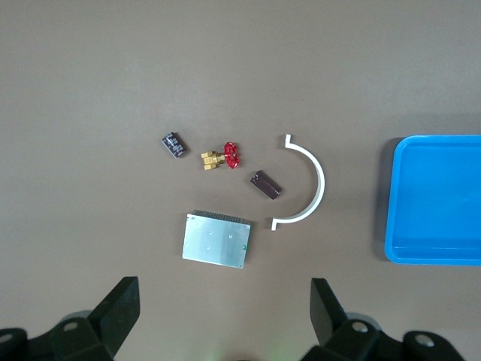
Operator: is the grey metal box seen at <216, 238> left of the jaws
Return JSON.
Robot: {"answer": true}
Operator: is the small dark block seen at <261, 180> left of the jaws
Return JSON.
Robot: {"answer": false}
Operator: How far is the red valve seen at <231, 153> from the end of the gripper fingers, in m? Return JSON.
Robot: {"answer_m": 0.411}
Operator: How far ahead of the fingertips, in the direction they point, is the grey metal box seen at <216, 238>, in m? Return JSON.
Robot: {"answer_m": 0.426}
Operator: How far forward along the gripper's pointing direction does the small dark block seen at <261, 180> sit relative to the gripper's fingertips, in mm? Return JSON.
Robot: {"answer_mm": 423}
